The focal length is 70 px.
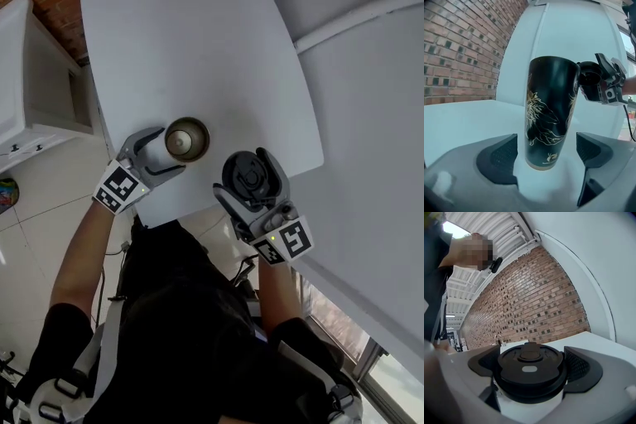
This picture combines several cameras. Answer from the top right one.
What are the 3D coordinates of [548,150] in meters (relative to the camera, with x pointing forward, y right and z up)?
(0.080, 0.022, -0.060)

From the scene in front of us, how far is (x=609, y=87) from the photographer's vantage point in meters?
0.106

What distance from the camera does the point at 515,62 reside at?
0.641 m

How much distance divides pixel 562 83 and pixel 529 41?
826 mm

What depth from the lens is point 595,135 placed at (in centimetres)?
5.2

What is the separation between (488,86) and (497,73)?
0.611 ft

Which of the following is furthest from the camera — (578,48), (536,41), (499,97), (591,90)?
(499,97)

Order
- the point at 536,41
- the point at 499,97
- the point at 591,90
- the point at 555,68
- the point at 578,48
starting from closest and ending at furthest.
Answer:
1. the point at 555,68
2. the point at 591,90
3. the point at 578,48
4. the point at 536,41
5. the point at 499,97

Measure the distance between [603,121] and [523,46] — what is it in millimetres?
1073

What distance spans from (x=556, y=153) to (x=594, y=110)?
57.4cm

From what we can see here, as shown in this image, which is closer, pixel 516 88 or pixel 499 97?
pixel 516 88

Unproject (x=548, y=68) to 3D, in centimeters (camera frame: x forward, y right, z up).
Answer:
(5.9, 1.7, 3.7)

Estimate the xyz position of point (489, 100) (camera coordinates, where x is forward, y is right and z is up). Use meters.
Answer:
(0.685, -0.420, 0.052)

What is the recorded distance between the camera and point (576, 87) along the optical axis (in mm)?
67

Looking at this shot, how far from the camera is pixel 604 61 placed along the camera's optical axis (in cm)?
6.8

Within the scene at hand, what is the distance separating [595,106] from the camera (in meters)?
0.393

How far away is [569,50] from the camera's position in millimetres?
421

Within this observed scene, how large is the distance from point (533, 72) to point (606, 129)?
74.5cm

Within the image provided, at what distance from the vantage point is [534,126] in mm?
79

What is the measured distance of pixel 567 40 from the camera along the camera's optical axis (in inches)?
15.97

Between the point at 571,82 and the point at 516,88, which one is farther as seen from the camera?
the point at 516,88
